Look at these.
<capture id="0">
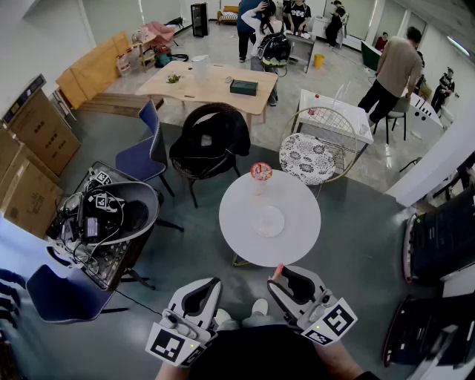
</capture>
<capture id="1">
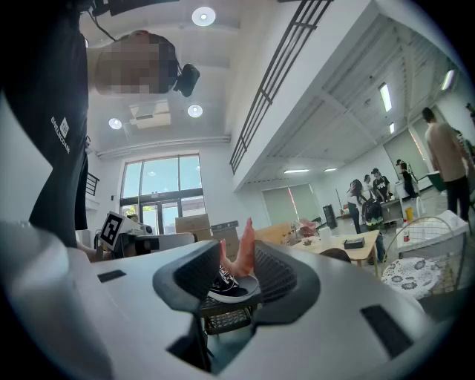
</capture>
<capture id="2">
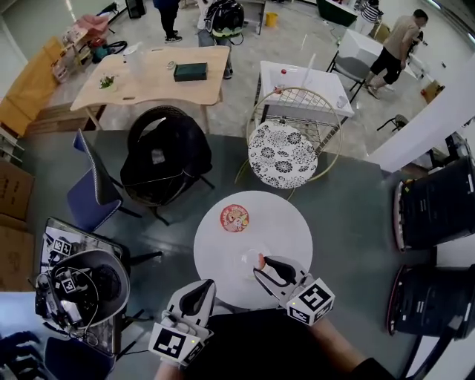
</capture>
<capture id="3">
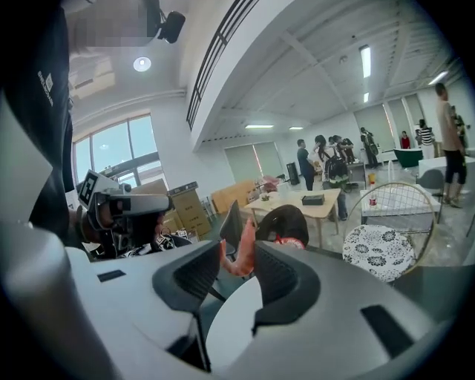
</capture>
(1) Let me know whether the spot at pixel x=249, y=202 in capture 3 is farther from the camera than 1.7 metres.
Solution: Yes.
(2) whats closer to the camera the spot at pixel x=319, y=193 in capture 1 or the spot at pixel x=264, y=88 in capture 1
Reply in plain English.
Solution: The spot at pixel x=264, y=88 in capture 1 sits closer.
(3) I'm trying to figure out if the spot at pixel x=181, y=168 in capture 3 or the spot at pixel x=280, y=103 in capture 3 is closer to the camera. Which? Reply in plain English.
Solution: Going with the spot at pixel x=280, y=103 in capture 3.
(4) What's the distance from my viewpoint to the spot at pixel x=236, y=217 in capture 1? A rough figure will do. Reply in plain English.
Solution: I'd estimate 3.9 metres.
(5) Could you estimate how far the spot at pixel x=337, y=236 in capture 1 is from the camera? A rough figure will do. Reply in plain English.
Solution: Approximately 1.4 metres.
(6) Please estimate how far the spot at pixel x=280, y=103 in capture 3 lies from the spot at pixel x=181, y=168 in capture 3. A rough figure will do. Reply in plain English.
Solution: I'd say 3.6 metres.
